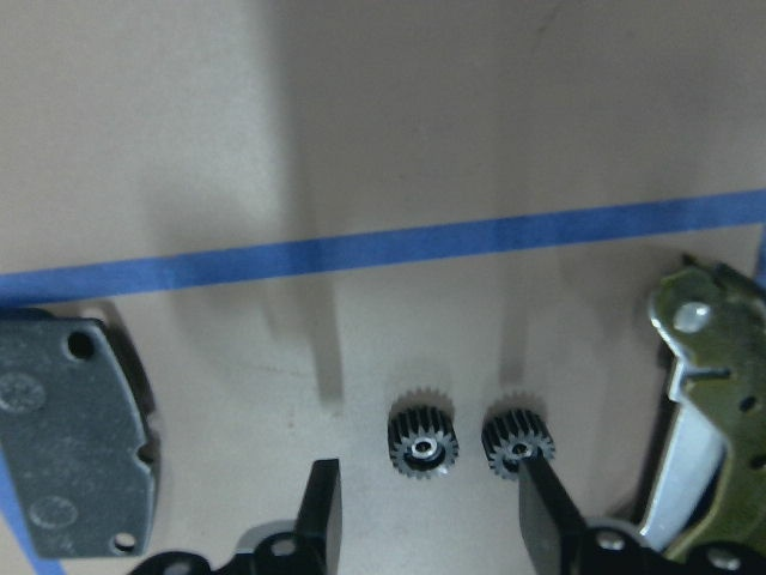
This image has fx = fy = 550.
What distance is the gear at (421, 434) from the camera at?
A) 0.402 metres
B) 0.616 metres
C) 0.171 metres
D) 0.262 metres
C
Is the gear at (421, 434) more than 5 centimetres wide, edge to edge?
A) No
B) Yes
A
